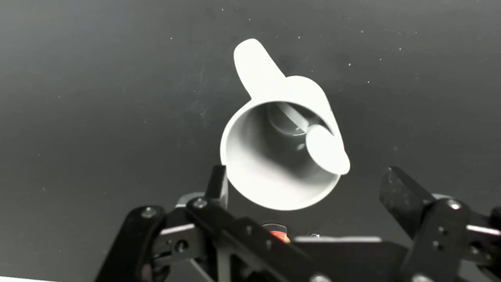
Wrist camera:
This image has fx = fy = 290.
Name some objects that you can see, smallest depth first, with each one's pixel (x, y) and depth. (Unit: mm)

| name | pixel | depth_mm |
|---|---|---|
| white spoon | [327, 150] | 193 |
| white mug | [264, 158] | 266 |

